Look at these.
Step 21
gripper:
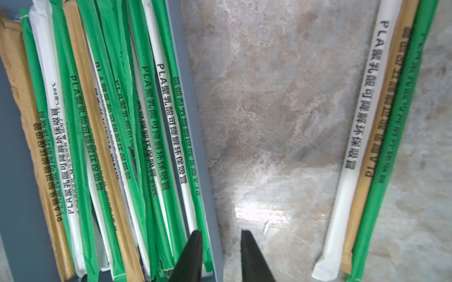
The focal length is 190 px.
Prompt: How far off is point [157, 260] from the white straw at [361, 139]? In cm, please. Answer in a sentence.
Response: It comes to 18.4 centimetres.

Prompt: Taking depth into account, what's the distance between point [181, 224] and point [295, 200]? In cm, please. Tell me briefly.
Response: Best guess: 9.4 centimetres.

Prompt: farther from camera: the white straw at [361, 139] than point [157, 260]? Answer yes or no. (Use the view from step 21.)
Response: No.

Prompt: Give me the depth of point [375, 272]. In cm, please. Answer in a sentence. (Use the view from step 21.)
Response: I'd estimate 14.6 centimetres.

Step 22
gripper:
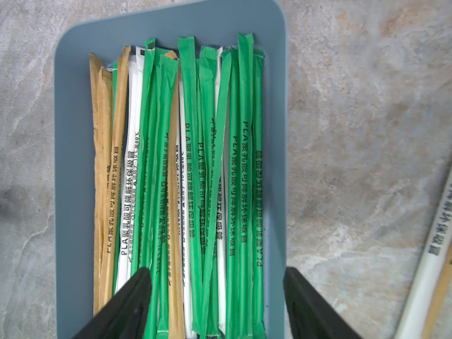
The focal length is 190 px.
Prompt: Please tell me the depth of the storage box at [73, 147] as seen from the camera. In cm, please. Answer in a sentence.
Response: The camera is 17.3 centimetres from the storage box at [73, 147].

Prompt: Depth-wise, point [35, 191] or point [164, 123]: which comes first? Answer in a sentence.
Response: I'd say point [164, 123].

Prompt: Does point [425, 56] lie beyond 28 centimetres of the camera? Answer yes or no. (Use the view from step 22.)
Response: No.

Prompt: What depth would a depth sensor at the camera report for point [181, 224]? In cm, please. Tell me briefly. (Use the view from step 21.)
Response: 16.3 centimetres, roughly.

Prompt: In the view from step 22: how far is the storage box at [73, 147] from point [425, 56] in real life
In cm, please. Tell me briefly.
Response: About 29.4 centimetres apart.

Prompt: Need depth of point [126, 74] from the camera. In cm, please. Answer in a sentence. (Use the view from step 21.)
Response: It's 14.6 centimetres away.

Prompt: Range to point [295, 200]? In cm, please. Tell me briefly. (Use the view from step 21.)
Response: Approximately 15.0 centimetres.

